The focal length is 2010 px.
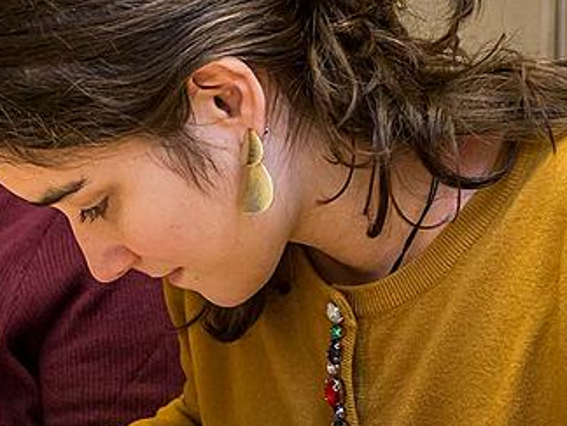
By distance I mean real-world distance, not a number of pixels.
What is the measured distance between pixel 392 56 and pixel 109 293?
600 millimetres

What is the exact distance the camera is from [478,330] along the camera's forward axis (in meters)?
1.65

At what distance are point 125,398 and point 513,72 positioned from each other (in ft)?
2.03

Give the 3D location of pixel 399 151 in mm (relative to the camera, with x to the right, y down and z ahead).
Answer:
(95, -50, 1655)

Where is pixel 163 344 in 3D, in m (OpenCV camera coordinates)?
(-0.13, 0.14, 2.09)

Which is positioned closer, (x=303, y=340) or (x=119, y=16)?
(x=119, y=16)

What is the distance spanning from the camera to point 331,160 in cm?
163

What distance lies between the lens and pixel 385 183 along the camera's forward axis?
5.41 ft

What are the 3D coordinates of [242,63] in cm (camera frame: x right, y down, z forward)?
(-3, -11, 153)

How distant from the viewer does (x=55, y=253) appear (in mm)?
2170

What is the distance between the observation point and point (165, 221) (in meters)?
1.52

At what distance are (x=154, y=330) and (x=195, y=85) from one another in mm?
628

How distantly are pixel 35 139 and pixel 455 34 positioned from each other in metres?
0.38

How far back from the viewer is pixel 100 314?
2.11 m

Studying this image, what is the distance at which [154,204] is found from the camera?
1.51m

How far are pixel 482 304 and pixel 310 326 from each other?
18 centimetres

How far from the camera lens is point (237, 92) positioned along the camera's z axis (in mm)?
1538

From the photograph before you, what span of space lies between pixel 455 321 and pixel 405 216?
0.33 ft

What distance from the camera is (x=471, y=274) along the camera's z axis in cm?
165
